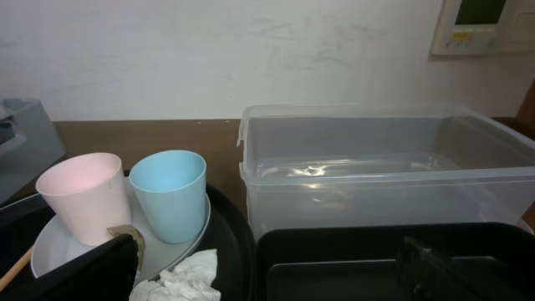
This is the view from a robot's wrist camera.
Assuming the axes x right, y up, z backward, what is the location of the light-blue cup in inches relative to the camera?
(-4.5, -1.2, -12.6)
